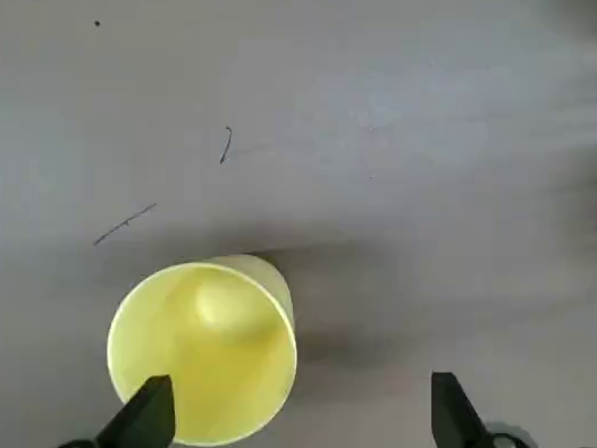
Is the yellow cup at (202,346) positioned to the left or right of the gripper in this frame? -> Left.
Would moving the gripper 0.1 m in its pointing direction leave it still before the yellow cup at (202,346)? -> No.
